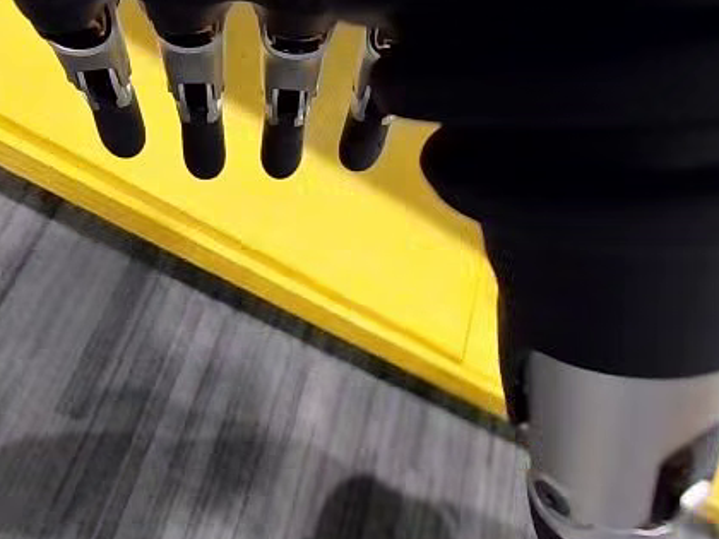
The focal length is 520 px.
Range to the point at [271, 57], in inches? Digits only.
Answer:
5.3
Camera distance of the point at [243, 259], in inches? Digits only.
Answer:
17.5
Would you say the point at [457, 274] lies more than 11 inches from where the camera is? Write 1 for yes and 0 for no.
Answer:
1
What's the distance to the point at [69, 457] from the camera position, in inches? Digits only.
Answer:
19.6
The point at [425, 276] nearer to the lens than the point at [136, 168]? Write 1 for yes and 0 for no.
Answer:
0
